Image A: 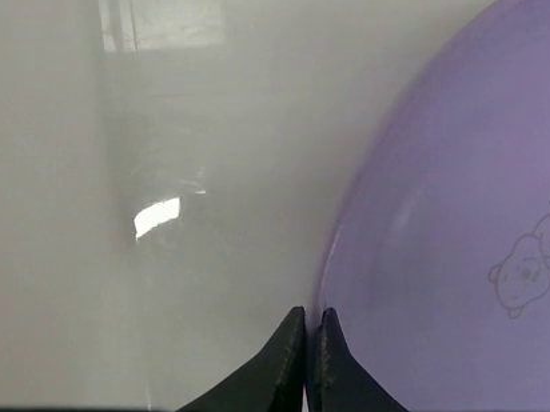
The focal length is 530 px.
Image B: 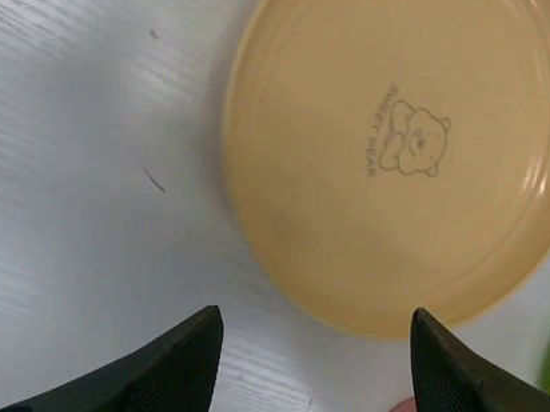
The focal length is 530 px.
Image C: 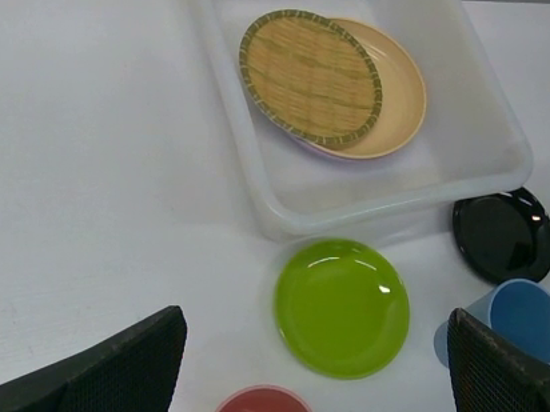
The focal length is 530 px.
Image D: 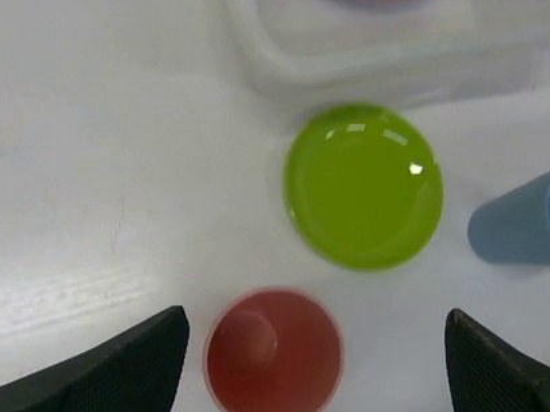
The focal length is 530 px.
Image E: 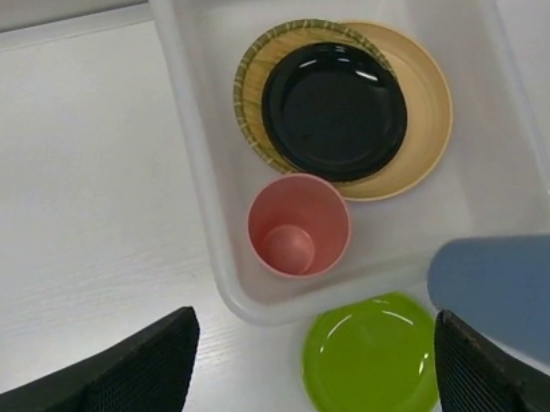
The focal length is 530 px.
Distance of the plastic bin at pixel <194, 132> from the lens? 45.1 cm from the camera.
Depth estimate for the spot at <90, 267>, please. 54.3 cm or so.
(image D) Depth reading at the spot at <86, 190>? Approximately 42.6 cm.
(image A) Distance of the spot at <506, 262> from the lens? It's roughly 17.2 cm from the lens.
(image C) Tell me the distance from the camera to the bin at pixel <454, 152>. The camera is 62.0 cm from the bin at pixel <454, 152>.
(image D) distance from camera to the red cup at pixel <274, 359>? The red cup at pixel <274, 359> sits about 42.1 cm away.
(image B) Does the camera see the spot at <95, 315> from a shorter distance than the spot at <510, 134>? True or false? true
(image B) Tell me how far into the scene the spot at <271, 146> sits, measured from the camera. Around 23.4 cm.
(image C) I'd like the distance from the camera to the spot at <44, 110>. The camera is 57.5 cm from the spot at <44, 110>.
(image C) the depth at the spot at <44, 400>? About 8.4 cm from the camera.
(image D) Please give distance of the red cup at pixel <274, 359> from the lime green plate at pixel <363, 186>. About 17.1 cm apart.
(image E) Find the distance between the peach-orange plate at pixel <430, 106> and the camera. The depth is 56.6 cm.
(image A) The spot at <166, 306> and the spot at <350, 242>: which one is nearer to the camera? The spot at <350, 242> is nearer the lens.
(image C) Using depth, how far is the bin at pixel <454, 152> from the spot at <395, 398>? Just about 29.7 cm.
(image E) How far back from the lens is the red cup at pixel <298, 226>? I'd say 53.3 cm.
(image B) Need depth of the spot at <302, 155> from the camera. I'd estimate 24.0 cm.
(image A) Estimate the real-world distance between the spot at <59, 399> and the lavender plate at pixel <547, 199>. Straight line: 18.6 cm.
